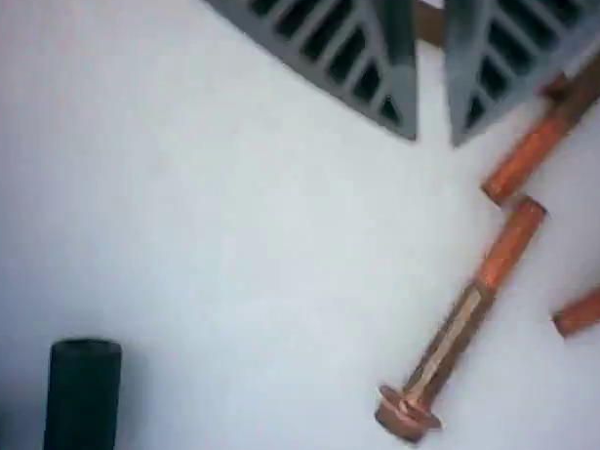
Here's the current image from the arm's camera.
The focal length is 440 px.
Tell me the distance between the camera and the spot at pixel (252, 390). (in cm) About 26.3 cm.
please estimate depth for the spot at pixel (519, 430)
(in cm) About 23.8 cm.
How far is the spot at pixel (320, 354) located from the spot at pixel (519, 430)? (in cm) About 11.4 cm.
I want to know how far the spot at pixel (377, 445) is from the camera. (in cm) About 24.8 cm.
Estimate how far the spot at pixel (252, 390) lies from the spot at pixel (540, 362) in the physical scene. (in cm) About 16.3 cm.
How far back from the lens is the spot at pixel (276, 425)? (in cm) About 25.8 cm.
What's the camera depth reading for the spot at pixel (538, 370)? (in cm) About 24.1 cm.
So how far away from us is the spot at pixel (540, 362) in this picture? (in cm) About 24.2 cm.
